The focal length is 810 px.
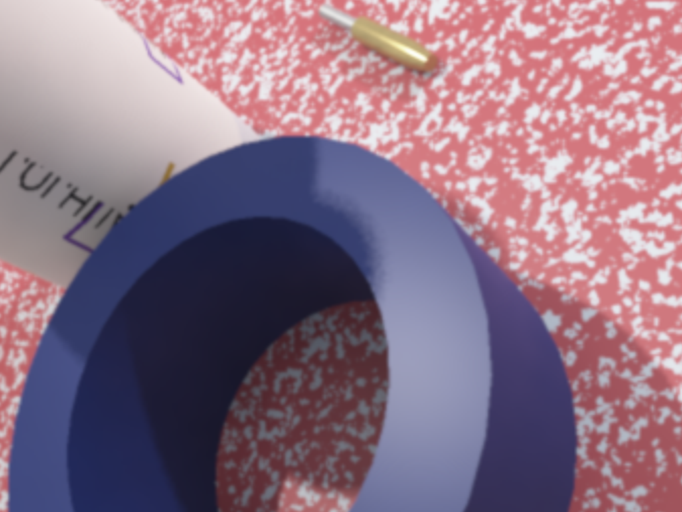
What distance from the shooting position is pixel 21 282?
11.04 inches

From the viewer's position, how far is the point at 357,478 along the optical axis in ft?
0.599

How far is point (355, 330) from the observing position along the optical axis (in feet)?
0.655

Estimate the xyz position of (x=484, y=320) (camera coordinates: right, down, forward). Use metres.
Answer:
(0.023, 0.010, 0.128)

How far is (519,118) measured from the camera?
0.199 metres

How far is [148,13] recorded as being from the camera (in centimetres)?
30.1

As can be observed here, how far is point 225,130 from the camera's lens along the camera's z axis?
0.220m

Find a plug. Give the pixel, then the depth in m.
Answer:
(383, 39), 0.224 m

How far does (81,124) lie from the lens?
180 millimetres

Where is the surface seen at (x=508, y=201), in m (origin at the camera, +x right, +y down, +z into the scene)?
(0.040, -0.013, 0.191)

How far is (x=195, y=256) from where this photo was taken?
0.581 ft
